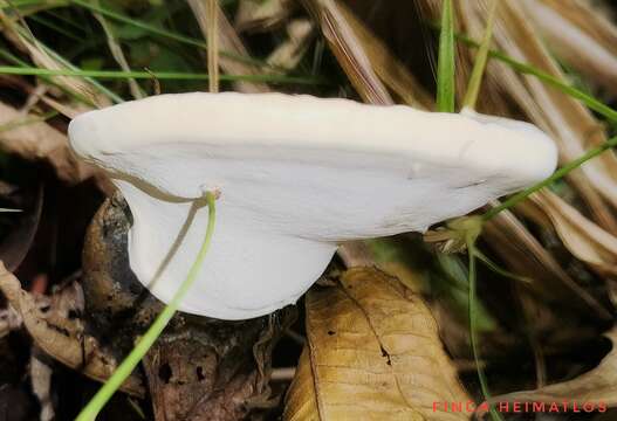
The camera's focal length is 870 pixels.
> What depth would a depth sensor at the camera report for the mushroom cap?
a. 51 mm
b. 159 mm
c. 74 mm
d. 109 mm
b
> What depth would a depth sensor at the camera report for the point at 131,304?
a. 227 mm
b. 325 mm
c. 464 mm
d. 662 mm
a
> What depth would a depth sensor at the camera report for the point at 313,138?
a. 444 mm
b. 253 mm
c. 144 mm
c
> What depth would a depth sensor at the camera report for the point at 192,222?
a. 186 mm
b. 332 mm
a
